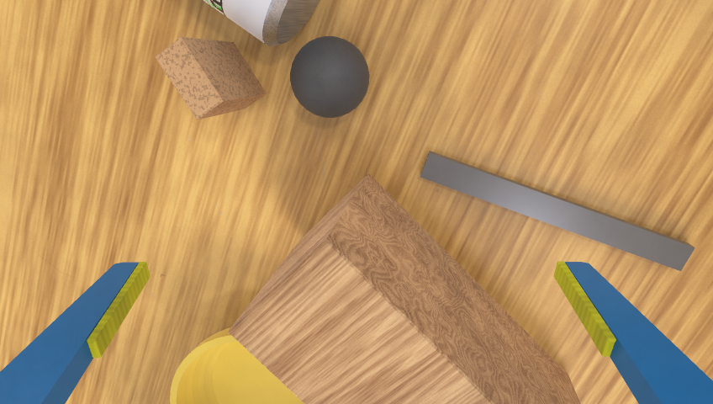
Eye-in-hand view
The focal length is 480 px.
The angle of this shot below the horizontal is 71°.
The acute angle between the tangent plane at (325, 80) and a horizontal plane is 8°.
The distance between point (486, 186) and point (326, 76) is 10.3 centimetres.
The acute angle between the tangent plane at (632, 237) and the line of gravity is 90°.
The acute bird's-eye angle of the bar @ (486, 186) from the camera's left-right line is 18°.
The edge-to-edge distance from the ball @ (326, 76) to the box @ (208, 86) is 2.2 centimetres.
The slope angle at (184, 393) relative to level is 81°.
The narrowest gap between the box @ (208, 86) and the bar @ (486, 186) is 9.6 centimetres.
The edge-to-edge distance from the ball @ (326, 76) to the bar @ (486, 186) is 4.6 centimetres.
